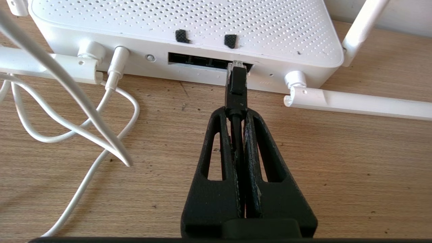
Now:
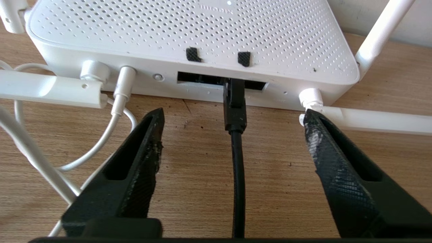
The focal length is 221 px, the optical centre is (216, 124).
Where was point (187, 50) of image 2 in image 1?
[176, 31]
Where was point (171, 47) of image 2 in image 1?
[162, 29]
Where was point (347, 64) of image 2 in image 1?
[332, 48]
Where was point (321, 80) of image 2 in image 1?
[304, 62]
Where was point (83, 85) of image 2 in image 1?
[80, 62]
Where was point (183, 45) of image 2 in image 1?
[172, 27]
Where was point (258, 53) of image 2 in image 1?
[244, 36]
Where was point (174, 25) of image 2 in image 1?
[166, 9]
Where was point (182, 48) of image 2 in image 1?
[172, 30]
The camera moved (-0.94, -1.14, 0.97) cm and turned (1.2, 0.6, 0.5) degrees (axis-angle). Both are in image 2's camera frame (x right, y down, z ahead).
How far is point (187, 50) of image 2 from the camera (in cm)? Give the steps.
Match in image 1: (176, 31)
Lens distortion: small
Corrected for the turn = (176, 31) rotated by (-1.2, -0.6, -0.5) degrees = (173, 37)
Disparity in x = 173 - 187 = -14 px
Pixels from centre = 173 - 216 = -43 px
Depth = (focal length · move right - pixels from centre · move ahead) / disparity = (221 · (-0.94) - (-43) · 0.97) / (-14) = (-207.74 - (-41.71)) / (-14) = -166.03 / (-14) = 11.9 cm
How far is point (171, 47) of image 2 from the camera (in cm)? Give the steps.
Match in image 1: (162, 29)
Lens distortion: small
Corrected for the turn = (162, 29) rotated by (-1.2, -0.6, -0.5) degrees = (159, 35)
Disparity in x = 159 - 171 = -12 px
Pixels from centre = 159 - 216 = -57 px
Depth = (focal length · move right - pixels from centre · move ahead) / disparity = (221 · (-0.94) - (-57) · 0.97) / (-12) = (-207.74 - (-55.29)) / (-12) = -152.45 / (-12) = 12.7 cm
